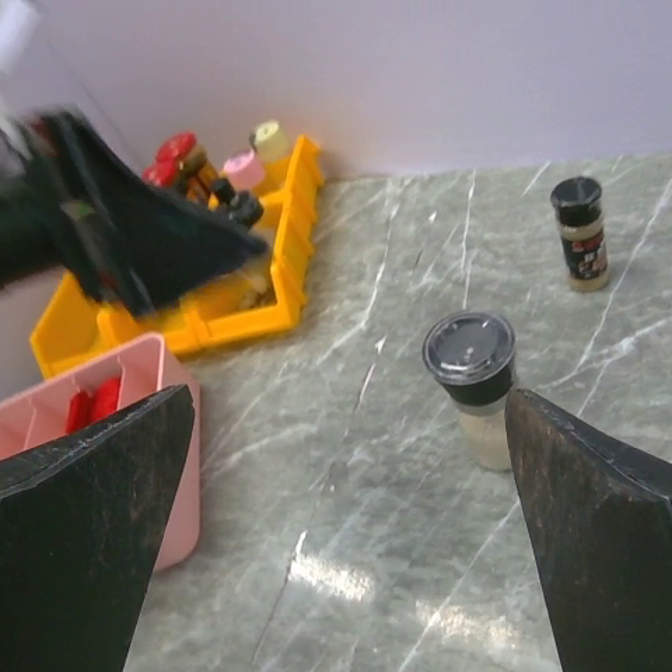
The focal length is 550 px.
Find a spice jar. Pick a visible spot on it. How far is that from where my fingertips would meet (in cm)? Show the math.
Where the fingertips would meet: at (345, 402), depth ≈ 14.9 cm
Spice jar: at (576, 196), depth ≈ 45.4 cm
Ahead = object depth - fingertip depth = 45.4 - 14.9 = 30.5 cm
Right of the fingertips ≈ 18.0 cm
Down from the fingertips ≈ -13.2 cm
Total distance = √(ahead² + right² + down²) = √(30.5² + 18.0² + (-13.2)²) = 37.8 cm
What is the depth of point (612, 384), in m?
0.452
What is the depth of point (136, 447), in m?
0.116
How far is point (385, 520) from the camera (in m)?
0.451
